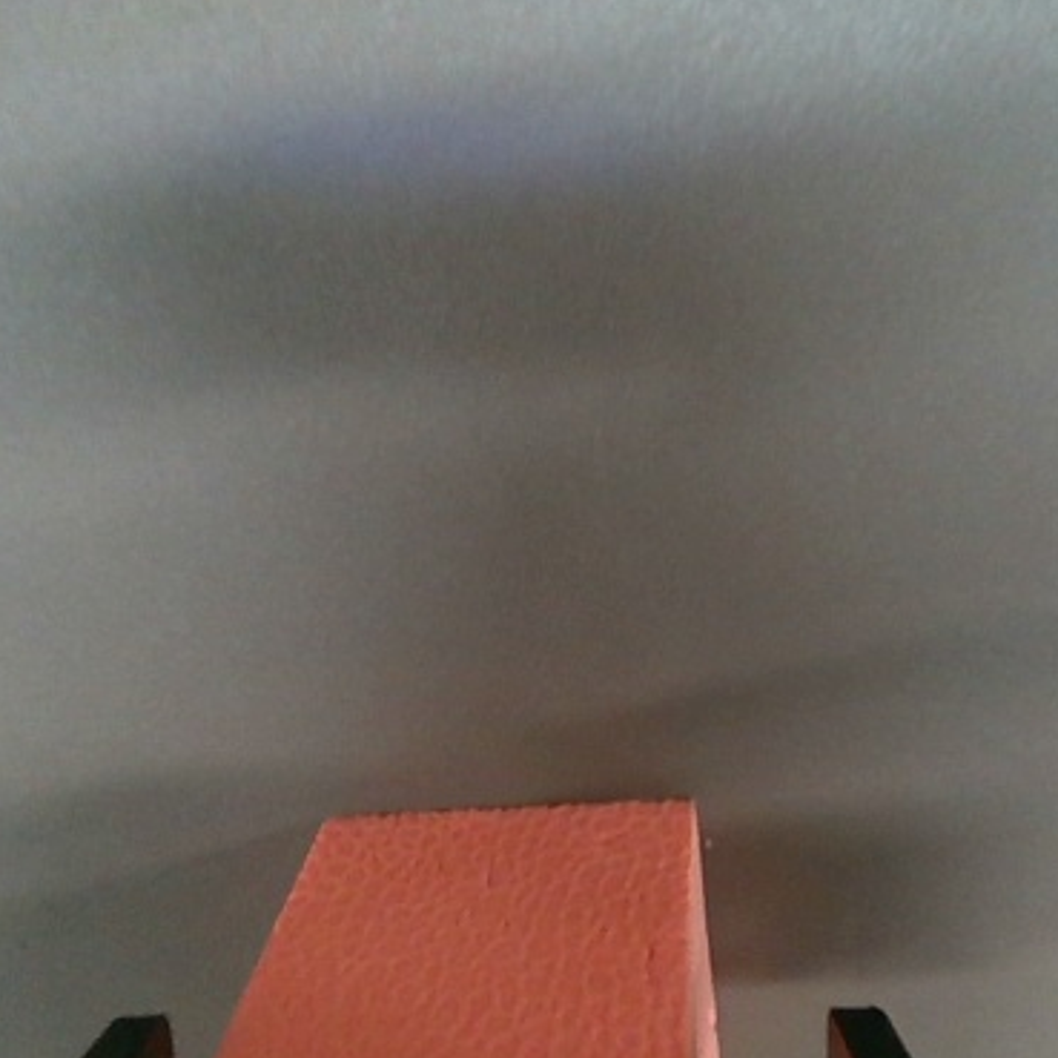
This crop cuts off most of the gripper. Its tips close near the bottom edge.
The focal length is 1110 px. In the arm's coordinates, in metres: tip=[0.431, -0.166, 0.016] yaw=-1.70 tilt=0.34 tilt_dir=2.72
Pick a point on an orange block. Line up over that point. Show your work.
Orange block: pixel (474, 1045)
Going straight down, the gripper lands at: (504, 1036)
Error right in the picture ≈ 0.000 m
Error up in the picture ≈ 0.021 m
Picture right, in the arm's axes = (cos(yaw), sin(yaw)) = (cos(-1.70), sin(-1.70)) = (-0.129, -0.992)
Picture up, in the arm's axes = (-sin(yaw), cos(yaw)) = (0.992, -0.129)
Move = error right × picture right + error up × picture up = 0.000 × (-0.129, -0.992) + 0.021 × (0.992, -0.129) = (0.021, -0.003) m
Goal = tip + move = (0.431, -0.166) + (0.021, -0.003) = (0.452, -0.169) m
Length of the move = √(0.021² + (-0.003)²) = 0.021 m
Lined up already (within 0.02 m)? 0.021 ≥ 0.02, so no
